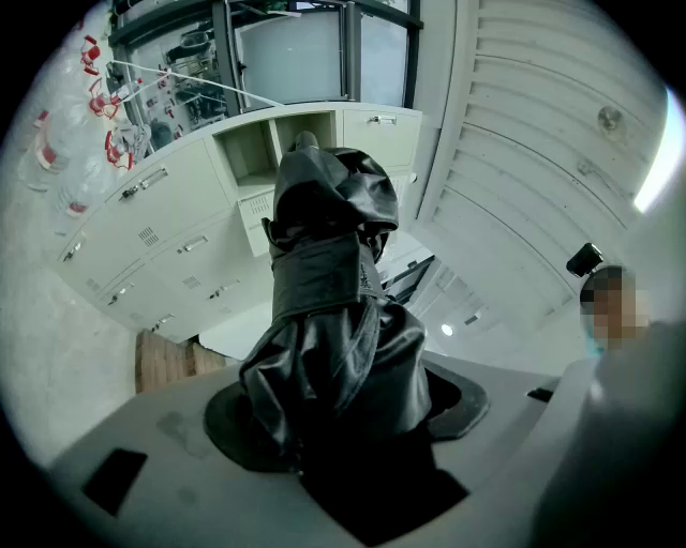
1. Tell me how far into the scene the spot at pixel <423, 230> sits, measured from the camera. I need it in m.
2.017 m
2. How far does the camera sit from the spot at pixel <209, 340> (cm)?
77.7 cm
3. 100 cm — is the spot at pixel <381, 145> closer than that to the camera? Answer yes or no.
yes
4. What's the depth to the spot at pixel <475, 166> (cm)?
115.8 cm
